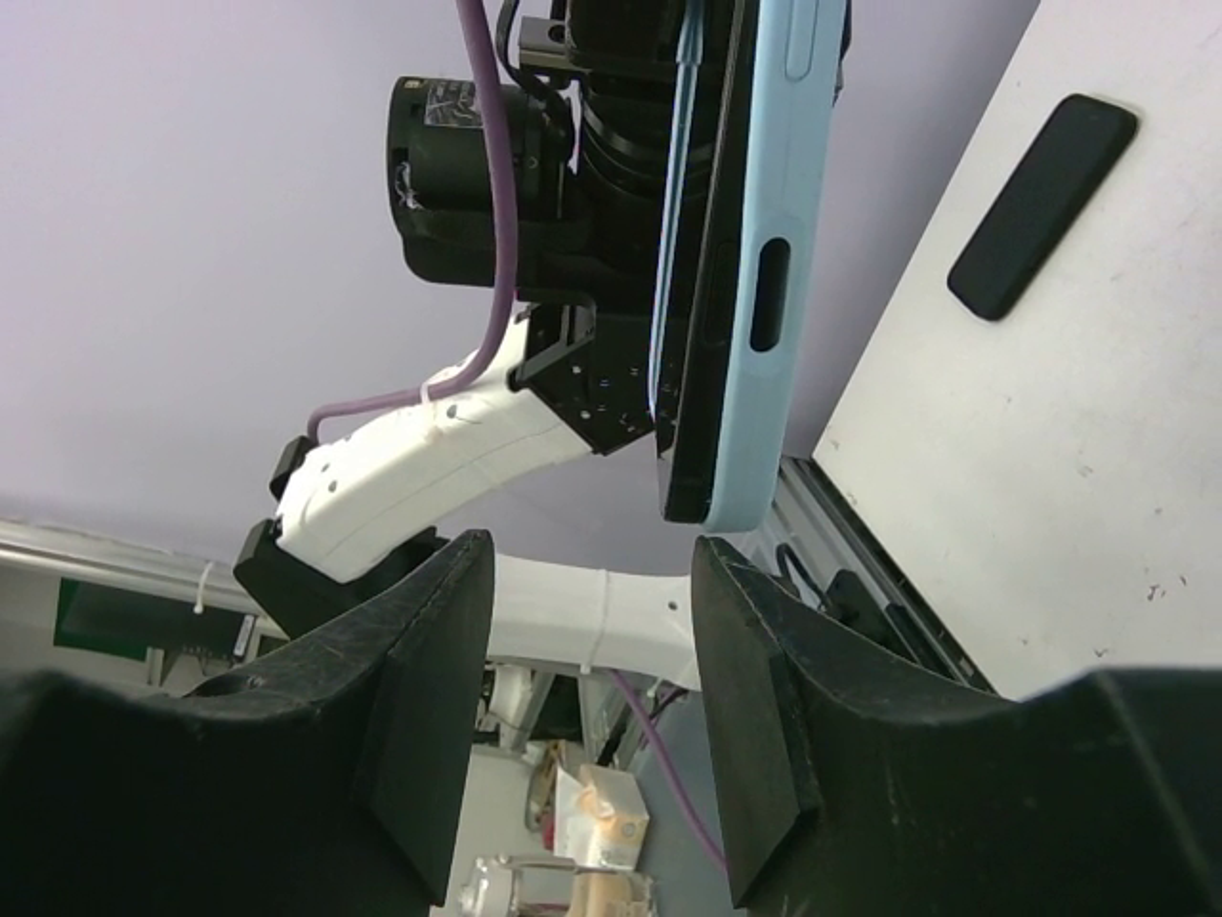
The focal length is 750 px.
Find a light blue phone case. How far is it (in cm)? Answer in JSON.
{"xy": [799, 29], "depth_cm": 9.4}
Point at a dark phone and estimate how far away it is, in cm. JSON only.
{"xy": [1089, 132], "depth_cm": 48.1}
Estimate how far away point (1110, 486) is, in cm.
41.6
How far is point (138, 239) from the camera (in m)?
0.628
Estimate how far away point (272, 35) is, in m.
0.573
